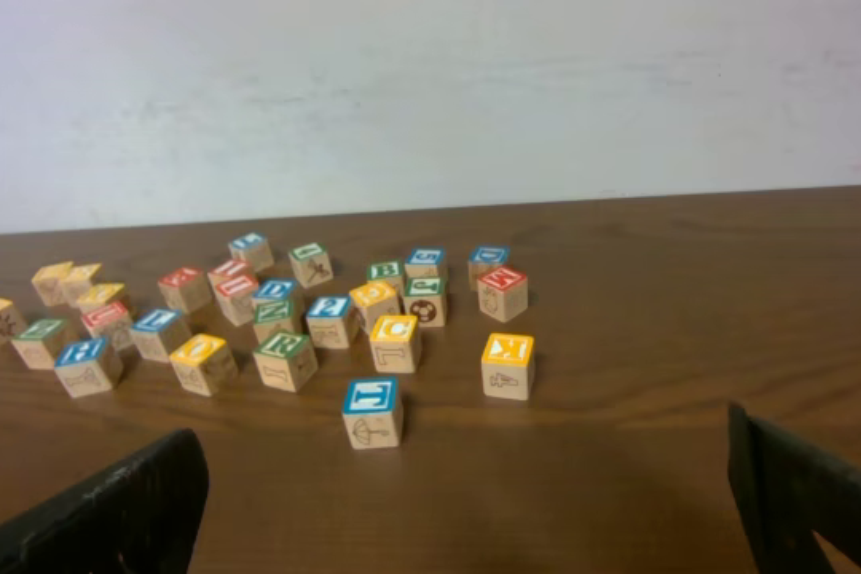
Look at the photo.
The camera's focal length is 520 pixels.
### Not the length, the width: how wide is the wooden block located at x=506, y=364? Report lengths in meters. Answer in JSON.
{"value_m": 0.03}

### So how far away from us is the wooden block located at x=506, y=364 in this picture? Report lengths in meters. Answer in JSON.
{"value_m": 0.33}

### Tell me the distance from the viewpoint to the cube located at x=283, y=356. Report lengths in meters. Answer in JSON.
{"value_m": 0.36}

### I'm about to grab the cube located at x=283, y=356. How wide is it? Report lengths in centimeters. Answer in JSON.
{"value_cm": 4}

